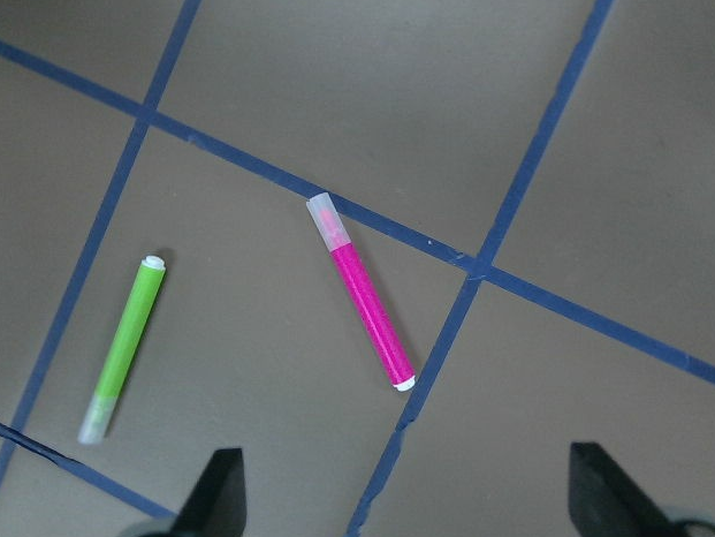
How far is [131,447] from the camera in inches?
14.40

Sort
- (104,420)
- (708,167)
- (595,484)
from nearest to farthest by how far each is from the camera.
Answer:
(595,484) < (708,167) < (104,420)

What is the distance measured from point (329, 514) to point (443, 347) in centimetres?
13.3

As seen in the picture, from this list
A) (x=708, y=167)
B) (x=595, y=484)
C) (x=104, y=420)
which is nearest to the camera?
(x=595, y=484)

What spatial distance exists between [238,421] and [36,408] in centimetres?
14.5

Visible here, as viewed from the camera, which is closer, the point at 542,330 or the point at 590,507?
the point at 590,507

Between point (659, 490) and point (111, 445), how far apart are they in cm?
35.7

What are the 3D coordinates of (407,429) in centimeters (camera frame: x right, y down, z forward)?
(3.2, 10.3, 34.4)

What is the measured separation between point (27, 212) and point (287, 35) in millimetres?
215

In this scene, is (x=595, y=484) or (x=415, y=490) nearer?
(x=595, y=484)

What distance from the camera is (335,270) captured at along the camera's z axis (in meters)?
0.35

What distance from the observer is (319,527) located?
0.35 metres

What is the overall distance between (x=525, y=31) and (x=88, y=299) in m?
0.33

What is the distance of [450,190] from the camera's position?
13.22 inches

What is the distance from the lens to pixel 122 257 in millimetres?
362

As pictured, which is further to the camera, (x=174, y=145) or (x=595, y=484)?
(x=174, y=145)

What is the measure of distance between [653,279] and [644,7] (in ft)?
0.54

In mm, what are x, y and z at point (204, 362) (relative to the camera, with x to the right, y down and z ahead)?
(-102, 62, 358)

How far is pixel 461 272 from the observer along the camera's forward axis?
337 mm

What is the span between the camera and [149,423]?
1.194 feet

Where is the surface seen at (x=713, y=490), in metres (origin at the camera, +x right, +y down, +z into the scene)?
(0.217, 0.136, 0.323)

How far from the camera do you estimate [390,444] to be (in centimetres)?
34.5

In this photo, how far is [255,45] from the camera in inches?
13.67
